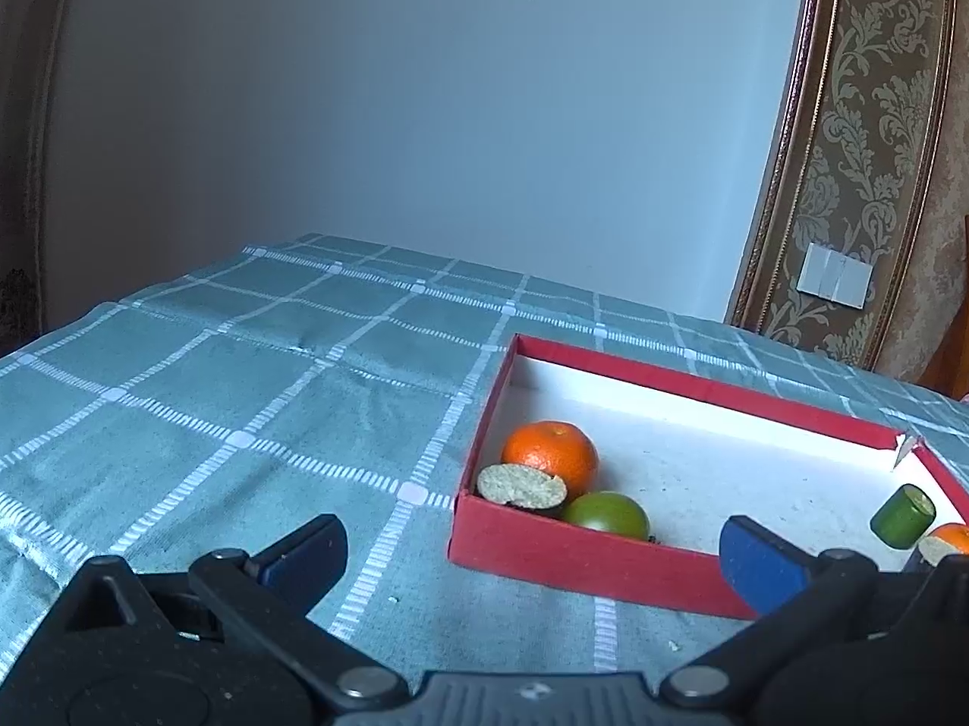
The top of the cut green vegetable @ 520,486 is 1.4 inches above the bed.
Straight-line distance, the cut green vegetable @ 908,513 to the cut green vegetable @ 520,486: 9.3 inches.
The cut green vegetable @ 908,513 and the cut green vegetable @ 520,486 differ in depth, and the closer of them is the cut green vegetable @ 520,486.
